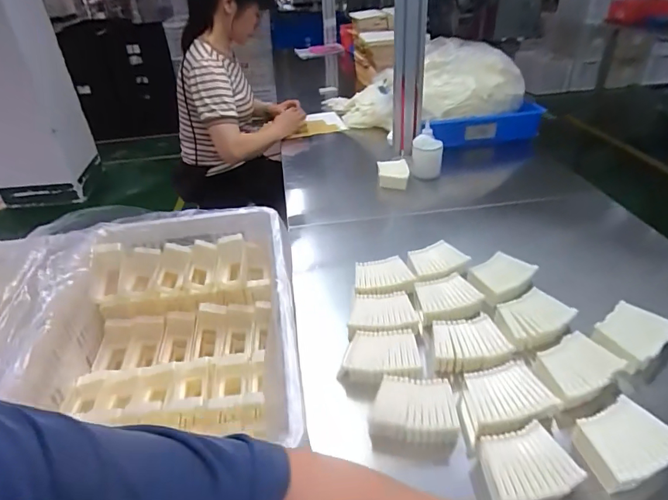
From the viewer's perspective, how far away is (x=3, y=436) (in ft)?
0.646

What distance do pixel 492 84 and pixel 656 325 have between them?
0.866 meters

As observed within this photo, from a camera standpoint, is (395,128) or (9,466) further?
(395,128)

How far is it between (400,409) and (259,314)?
0.328 metres

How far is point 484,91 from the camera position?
133.2 centimetres

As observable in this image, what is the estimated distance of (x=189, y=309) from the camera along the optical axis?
80.5 centimetres

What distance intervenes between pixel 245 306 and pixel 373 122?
112.5cm

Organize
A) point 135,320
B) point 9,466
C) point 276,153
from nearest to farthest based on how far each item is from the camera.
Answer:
point 9,466 → point 135,320 → point 276,153

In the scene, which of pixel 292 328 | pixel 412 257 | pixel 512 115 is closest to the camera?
pixel 292 328

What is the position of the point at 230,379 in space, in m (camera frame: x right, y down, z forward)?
(-0.170, 0.211, 0.717)

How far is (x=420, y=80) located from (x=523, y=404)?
0.945 metres

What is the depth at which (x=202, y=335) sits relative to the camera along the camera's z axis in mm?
836

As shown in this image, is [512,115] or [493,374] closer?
[493,374]

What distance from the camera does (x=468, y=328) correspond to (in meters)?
0.726

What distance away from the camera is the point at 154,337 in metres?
0.816

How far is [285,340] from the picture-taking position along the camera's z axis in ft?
1.904

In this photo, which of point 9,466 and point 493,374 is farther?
point 493,374

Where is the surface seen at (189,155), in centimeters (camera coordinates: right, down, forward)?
(-53.1, -34.9, 159.3)

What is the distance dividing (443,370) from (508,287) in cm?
21.9

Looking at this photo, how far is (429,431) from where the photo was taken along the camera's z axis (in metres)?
0.584

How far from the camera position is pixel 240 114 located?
4.909 ft

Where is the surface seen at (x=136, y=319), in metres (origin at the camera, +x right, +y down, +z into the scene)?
(-0.364, 0.128, 0.803)

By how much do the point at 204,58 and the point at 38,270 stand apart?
1.042 metres
